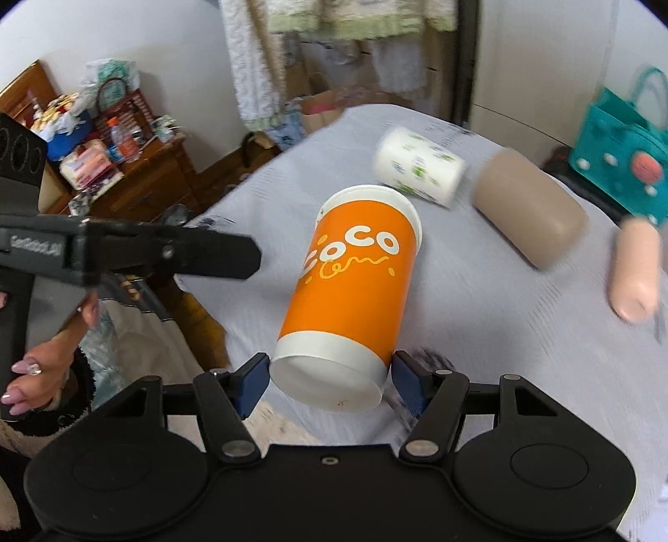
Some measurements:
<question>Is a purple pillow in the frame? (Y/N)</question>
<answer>N</answer>
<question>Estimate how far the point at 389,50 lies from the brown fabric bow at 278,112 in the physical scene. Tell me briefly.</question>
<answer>I'd need a view that shows the brown fabric bow, and this one doesn't.</answer>
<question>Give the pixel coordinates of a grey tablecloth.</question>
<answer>522,355</answer>
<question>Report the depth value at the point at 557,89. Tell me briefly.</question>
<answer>Relative to the camera, the point at 557,89 sits at a depth of 0.518 m.</answer>
